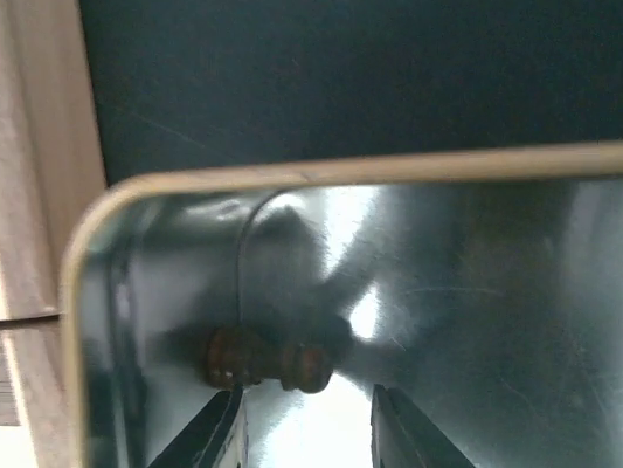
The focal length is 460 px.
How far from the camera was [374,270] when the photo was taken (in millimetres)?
105

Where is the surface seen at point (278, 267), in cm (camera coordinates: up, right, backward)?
(-0.8, -0.8, -11.4)

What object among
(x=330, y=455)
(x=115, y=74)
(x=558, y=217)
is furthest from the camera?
(x=115, y=74)

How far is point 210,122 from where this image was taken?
122 mm

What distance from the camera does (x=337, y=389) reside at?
110 millimetres

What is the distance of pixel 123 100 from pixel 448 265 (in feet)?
0.333

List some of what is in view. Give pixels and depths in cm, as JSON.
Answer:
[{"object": "metal tin", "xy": [511, 324], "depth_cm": 9.5}]

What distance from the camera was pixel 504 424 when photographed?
97 millimetres

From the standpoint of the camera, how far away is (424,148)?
0.103 metres

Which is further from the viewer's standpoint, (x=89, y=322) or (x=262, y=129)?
(x=262, y=129)

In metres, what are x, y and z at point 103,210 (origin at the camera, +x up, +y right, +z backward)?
(0.003, -0.029, -0.063)

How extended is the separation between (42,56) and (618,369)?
155 millimetres

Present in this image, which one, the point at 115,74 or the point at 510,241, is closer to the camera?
the point at 510,241

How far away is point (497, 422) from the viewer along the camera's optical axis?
0.320 ft

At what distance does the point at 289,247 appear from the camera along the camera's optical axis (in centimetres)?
11.2

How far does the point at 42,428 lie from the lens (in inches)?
4.68

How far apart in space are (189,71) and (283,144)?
35 millimetres
